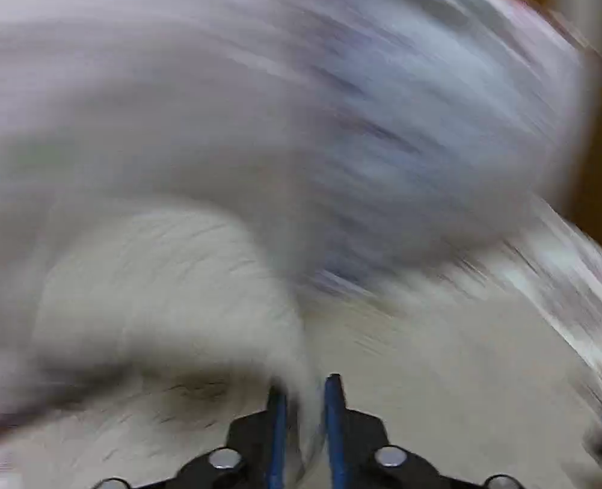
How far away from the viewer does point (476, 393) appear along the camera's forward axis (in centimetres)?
28.3

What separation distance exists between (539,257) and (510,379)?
10.49 inches

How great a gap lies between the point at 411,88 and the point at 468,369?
257 mm

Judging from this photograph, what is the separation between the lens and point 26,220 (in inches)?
6.41

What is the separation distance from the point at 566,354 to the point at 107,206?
0.462 meters

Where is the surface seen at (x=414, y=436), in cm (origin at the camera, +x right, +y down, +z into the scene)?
(8.7, 14.3, 24.3)

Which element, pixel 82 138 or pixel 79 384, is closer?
pixel 82 138

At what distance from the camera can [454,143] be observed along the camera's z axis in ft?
1.044

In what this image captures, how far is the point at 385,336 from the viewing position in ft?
1.054

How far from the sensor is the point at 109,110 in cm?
17.1

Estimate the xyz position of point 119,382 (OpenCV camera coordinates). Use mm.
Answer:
(-145, 105, 254)

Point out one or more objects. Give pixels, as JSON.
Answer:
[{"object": "sweater", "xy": [185, 289]}]

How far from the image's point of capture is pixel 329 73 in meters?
0.256

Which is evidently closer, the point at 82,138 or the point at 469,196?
the point at 82,138

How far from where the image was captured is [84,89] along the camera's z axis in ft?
0.524

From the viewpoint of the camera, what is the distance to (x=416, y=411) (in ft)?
0.861

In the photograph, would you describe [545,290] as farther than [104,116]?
Yes

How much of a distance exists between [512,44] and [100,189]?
1.344 feet
